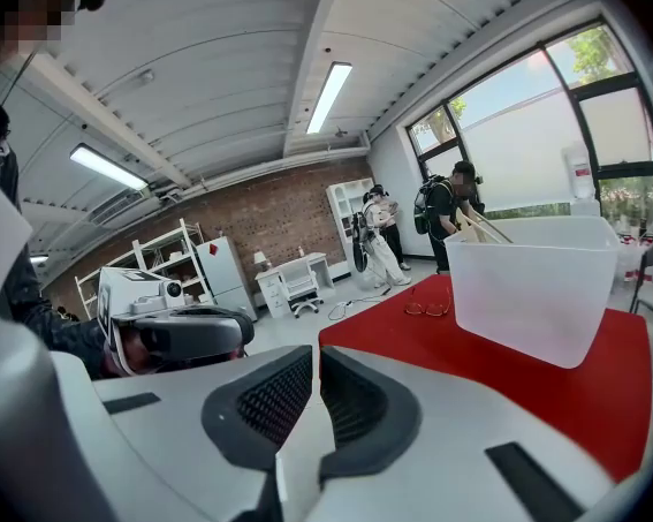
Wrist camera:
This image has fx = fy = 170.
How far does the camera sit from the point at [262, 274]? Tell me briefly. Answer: Depth: 2.83 meters.
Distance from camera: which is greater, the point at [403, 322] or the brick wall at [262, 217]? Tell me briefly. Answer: The brick wall at [262, 217] is deeper.
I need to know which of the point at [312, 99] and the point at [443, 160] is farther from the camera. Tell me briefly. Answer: The point at [443, 160] is farther.
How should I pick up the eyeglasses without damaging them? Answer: Gently by the frame, avoiding the lenses.
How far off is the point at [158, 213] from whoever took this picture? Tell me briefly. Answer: 2.54 meters, roughly.
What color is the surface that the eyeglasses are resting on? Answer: The eyeglasses are resting on a red surface.
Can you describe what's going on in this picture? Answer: A bright indoor space with white furniture and tall windows is seen from a gripper's camera, with dark ridged jaws in the foreground. A translucent white bin sits on a red surface, and a person in black wearing a backpack is standing behind it. More people are around the room, and shelves and a desk stand toward the back.
